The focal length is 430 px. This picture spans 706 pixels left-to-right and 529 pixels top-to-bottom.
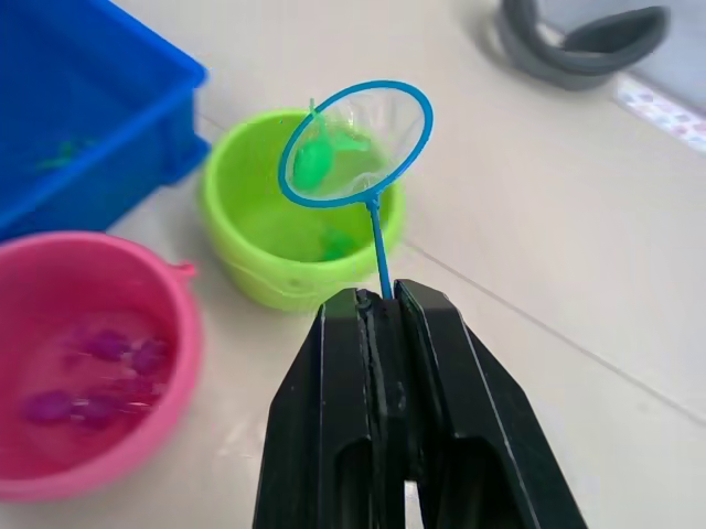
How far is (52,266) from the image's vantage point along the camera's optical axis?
19.7 cm

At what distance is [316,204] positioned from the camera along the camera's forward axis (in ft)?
0.583

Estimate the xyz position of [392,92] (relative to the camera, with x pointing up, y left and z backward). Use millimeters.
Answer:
(70, -16, -178)

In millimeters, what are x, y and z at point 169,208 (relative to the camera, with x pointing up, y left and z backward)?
(35, 122, -286)

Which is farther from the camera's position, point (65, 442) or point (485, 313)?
point (485, 313)

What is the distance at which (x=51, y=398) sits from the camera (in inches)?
8.34

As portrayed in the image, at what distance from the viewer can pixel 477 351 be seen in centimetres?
6.6

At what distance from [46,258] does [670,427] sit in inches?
15.67

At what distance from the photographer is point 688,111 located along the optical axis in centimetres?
48.7

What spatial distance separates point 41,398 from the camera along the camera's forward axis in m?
0.211

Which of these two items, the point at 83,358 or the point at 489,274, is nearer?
the point at 83,358

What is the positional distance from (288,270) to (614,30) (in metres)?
0.457

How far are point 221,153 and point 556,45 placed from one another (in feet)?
1.368

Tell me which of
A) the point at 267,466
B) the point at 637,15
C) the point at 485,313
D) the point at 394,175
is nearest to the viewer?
the point at 267,466

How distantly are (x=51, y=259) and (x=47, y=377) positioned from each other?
67 millimetres

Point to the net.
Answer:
(355, 144)

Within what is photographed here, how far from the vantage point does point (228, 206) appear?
0.251m

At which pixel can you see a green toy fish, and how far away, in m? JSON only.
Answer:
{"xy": [314, 162], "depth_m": 0.192}

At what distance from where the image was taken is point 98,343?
0.747 feet
